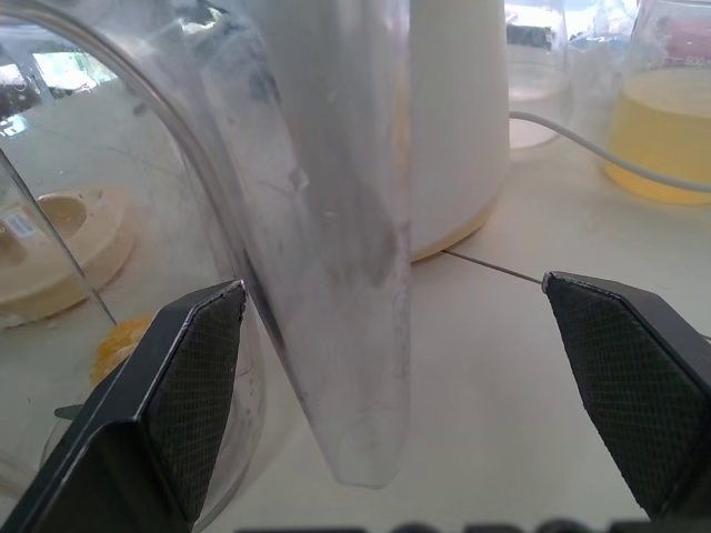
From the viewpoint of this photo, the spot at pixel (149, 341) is 7.0 centimeters away.
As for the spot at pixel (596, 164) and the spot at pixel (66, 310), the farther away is the spot at pixel (596, 164).
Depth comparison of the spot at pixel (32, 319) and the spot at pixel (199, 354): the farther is the spot at pixel (32, 319).
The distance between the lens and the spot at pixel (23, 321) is 25.8 centimeters.
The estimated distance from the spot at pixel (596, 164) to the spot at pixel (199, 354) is 31.3 centimeters.
